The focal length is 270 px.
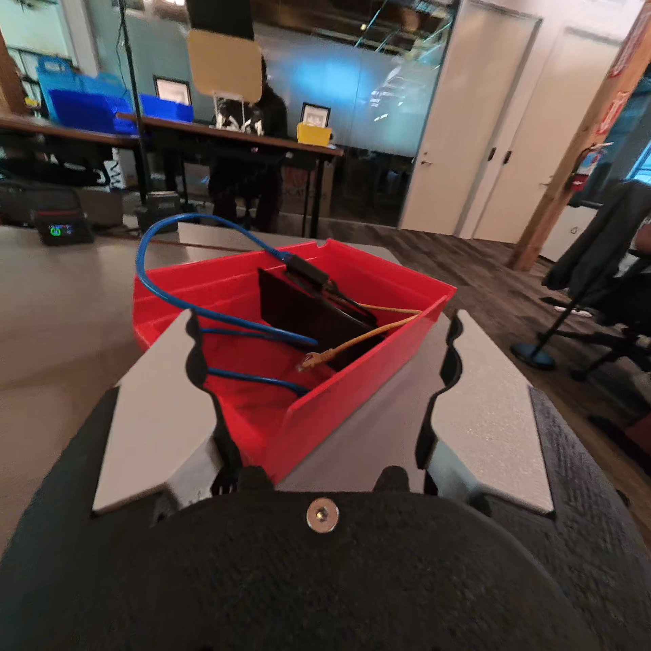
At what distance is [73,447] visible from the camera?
0.07 metres

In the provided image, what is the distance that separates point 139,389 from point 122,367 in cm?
26.2

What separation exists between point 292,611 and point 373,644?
12mm

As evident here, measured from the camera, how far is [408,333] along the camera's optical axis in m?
0.26

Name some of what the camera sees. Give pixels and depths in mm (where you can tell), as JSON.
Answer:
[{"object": "person", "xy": [268, 116]}, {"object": "tilted black panel", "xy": [299, 310], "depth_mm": 323}, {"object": "black power station", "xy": [61, 227], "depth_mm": 496}, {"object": "orange cord", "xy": [355, 340]}, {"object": "blue ethernet cord", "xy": [140, 257]}, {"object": "small black switch", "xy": [306, 269], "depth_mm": 335}]

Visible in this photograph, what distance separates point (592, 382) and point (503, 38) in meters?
3.92

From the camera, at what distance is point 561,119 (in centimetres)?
354.5

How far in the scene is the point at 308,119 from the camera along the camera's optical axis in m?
2.29

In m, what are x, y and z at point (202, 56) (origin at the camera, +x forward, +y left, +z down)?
(1.335, 0.601, -1.315)

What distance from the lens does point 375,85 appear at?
10.571 feet

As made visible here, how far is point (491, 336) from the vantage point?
180.9 cm

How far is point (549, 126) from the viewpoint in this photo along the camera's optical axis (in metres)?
3.57

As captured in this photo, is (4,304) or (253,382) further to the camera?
(4,304)

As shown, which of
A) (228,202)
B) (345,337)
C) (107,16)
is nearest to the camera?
(345,337)

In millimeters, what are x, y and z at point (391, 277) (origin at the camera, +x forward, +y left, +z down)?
(380, -92, -67)

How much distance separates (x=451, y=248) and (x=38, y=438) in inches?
160.82

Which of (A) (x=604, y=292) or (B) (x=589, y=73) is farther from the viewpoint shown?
(B) (x=589, y=73)

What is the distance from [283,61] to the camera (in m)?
3.02
